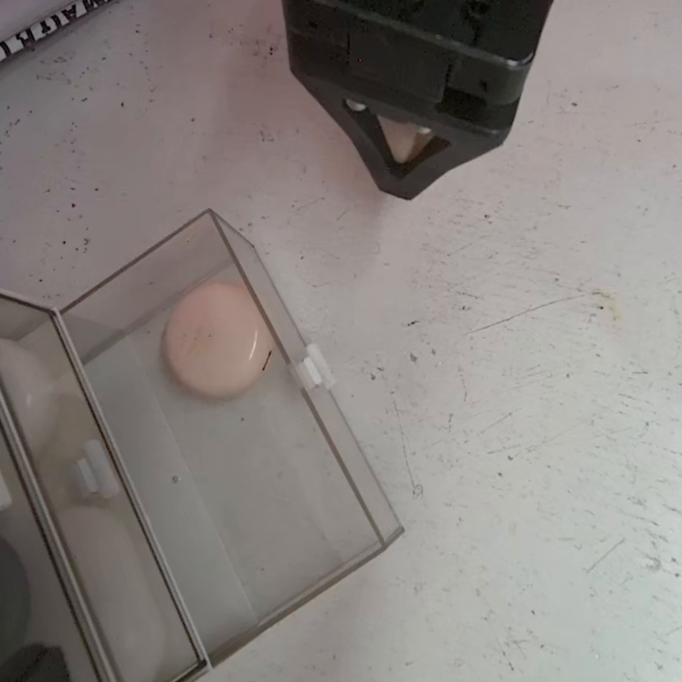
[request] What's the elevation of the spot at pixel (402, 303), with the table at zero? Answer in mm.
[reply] roughly 0 millimeters
